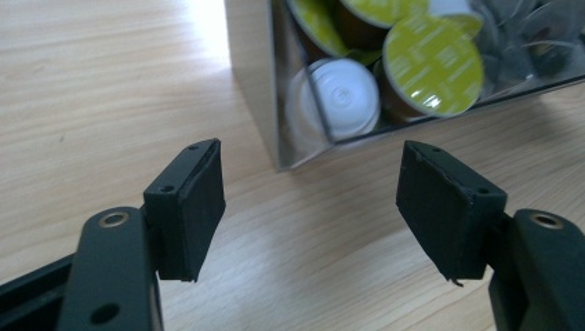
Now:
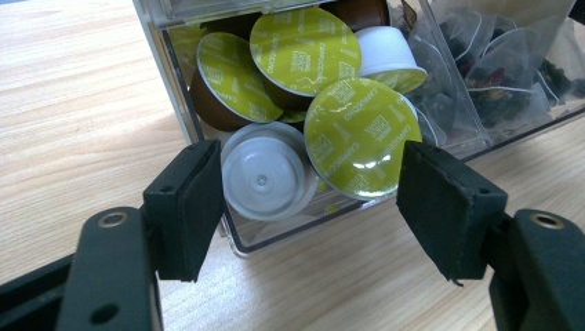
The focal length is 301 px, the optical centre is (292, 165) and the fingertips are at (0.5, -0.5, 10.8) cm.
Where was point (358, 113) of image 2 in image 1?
[429, 43]
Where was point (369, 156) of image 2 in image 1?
[438, 78]
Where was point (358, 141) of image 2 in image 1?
[428, 65]
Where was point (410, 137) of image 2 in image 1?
[472, 69]
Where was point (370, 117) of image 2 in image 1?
[439, 48]
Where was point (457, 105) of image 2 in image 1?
[503, 61]
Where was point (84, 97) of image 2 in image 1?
[143, 50]
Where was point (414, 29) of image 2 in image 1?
out of view
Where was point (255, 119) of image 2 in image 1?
[331, 51]
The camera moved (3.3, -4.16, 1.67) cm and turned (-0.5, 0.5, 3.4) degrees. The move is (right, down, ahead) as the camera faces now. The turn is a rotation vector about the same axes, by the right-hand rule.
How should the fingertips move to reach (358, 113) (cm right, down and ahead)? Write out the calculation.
In image 1: (429, 43)
Lens distortion: small
Corrected for the turn = (429, 43) rotated by (0.5, -0.5, -3.4) degrees = (419, 33)
Shift in y = 33 − 113 = -80 px
Pixels from centre = 33 − 165 = -132 px
Depth = (focal length × move down − pixels from centre × move ahead) ÷ shift = (301 × (-4.16) − (-132) × 1.67) ÷ (-80) = (-1252.16 − (-220.44)) ÷ (-80) = -1031.72 ÷ (-80) = 12.9 cm
Right of the camera = (x − centre x) × depth ÷ focal length = (358 − 292) × 12.9 ÷ 301 = 2.8 cm
Down from the camera = (y − centre y) × depth ÷ focal length = (113 − 165) × 12.9 ÷ 301 = -2.2 cm
From the fingertips = (right, down, depth) − fingertips = (2.8, -2.2, 12.9) − (0.5, -0.5, 10.8) = (2.3, -1.7, 2.1) cm
Between the fingers? no
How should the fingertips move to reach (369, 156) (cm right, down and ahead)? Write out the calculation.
In image 1: (438, 78)
Lens distortion: small
Corrected for the turn = (438, 78) rotated by (0.5, -0.5, -3.4) degrees = (430, 67)
Shift in y = 67 − 156 = -89 px
Pixels from centre = 67 − 165 = -98 px
Depth = (focal length × move down − pixels from centre × move ahead) ÷ shift = (301 × (-4.16) − (-98) × 1.67) ÷ (-89) = (-1252.16 − (-163.66)) ÷ (-89) = -1088.5 ÷ (-89) = 12.2 cm
Right of the camera = (x − centre x) × depth ÷ focal length = (369 − 292) × 12.2 ÷ 301 = 3.1 cm
Down from the camera = (y − centre y) × depth ÷ focal length = (156 − 165) × 12.2 ÷ 301 = -0.4 cm
From the fingertips = (right, down, depth) − fingertips = (3.1, -0.4, 12.2) − (0.5, -0.5, 10.8) = (2.6, 0.1, 1.4) cm
Between the fingers? maybe
